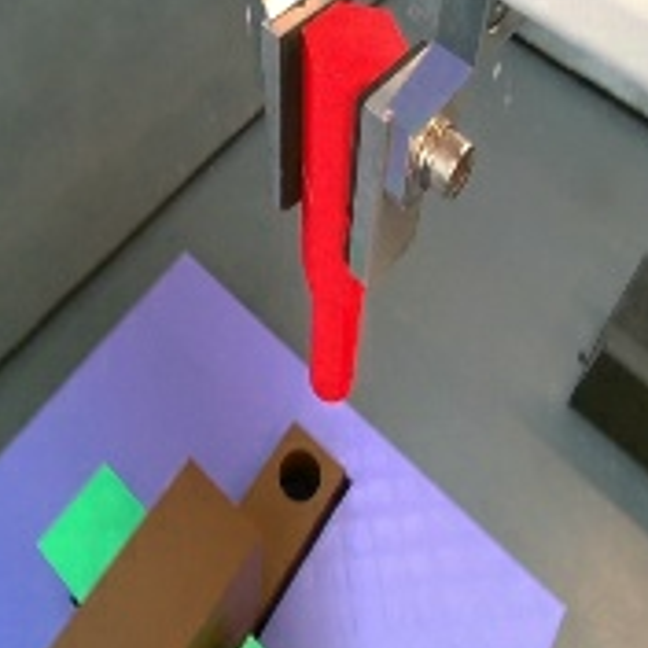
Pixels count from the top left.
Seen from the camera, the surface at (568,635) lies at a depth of 30.2 centimetres.
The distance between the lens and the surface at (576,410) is 36.1 centimetres.
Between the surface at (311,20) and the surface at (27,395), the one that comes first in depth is the surface at (311,20).
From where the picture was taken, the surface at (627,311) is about 38.1 centimetres away.
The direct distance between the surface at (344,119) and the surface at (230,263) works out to 27.0 centimetres.
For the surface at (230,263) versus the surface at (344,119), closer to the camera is the surface at (344,119).
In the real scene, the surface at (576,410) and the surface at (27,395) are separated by 33.2 centimetres, point to point.
